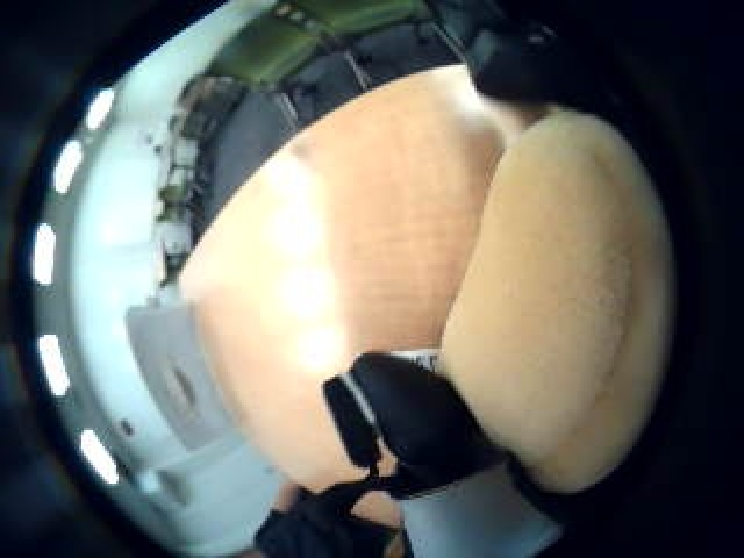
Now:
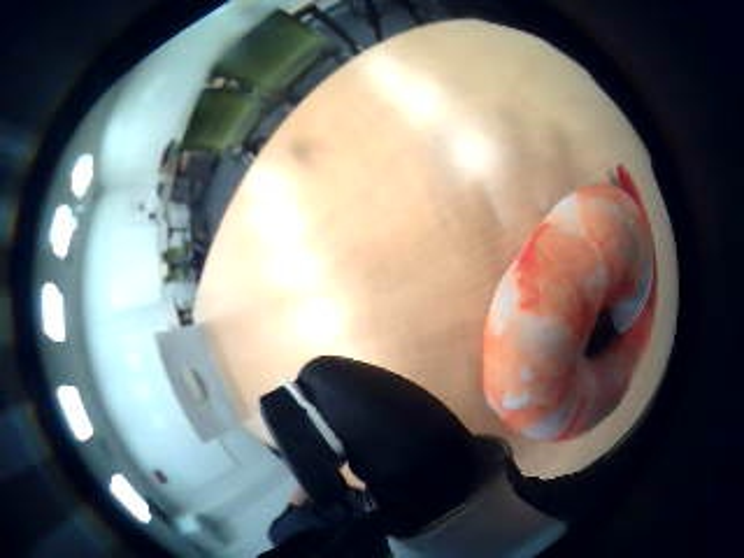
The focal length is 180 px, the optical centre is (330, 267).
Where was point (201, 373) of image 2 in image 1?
[194, 376]
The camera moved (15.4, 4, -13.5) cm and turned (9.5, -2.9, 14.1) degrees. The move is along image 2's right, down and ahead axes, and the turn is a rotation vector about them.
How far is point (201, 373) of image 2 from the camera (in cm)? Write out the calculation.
Match in image 1: (194, 376)
Lens distortion: too large to triangulate
Estimated depth ≈ 38.1 cm
